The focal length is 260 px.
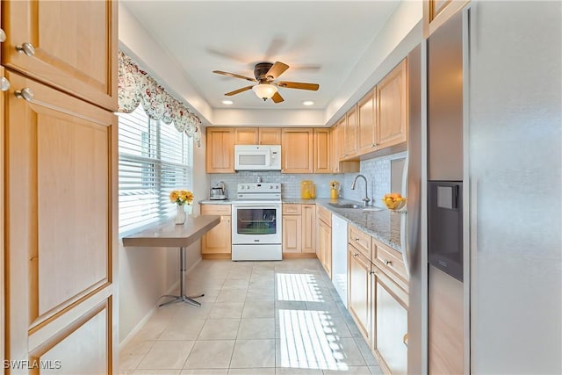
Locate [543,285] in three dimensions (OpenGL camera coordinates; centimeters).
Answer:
(51, -19, -50)

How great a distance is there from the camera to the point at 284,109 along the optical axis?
162 inches

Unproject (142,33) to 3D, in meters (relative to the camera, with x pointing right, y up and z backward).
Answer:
(-1.01, 1.13, -1.90)

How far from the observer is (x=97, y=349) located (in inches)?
35.4

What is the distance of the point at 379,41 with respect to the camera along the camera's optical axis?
1949mm

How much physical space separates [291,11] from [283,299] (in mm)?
2497

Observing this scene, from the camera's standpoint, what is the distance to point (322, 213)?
11.6 ft

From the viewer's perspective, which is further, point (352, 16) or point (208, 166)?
point (208, 166)

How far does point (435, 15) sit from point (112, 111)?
1.22 metres

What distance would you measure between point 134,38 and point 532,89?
84.6 inches

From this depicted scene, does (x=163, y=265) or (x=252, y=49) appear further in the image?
(x=163, y=265)

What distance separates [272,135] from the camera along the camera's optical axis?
431 centimetres

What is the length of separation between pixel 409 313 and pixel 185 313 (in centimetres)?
202

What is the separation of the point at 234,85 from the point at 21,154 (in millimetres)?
2698

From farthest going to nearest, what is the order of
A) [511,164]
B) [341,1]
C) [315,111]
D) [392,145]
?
[315,111], [392,145], [341,1], [511,164]

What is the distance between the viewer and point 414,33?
1553mm

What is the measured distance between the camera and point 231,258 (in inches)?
159

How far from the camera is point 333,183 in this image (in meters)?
4.29

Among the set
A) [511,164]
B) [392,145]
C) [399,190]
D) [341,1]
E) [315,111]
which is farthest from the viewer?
[315,111]

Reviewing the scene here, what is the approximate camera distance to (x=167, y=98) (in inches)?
98.7

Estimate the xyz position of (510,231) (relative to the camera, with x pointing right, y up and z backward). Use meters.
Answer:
(0.51, -0.10, -0.57)

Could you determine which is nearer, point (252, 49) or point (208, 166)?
point (252, 49)

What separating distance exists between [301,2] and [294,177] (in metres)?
3.12
